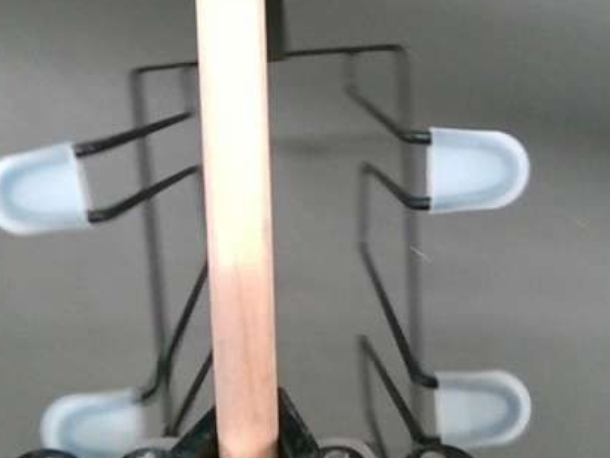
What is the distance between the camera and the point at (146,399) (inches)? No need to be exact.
16 inches
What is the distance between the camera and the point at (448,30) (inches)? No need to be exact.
17 inches
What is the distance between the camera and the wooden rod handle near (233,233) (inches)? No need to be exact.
5 inches
